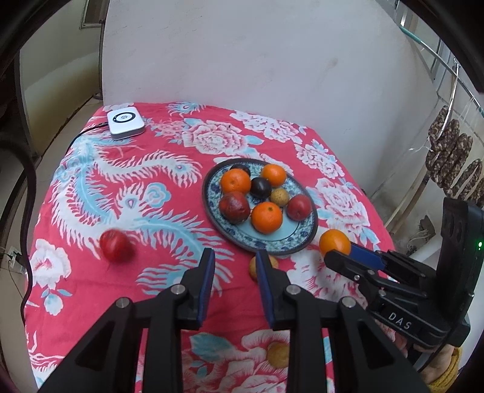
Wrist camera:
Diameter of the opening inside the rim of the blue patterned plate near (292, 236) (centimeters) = 13.6
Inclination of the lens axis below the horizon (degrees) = 45
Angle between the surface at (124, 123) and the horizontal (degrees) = 3
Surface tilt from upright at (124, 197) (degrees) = 90
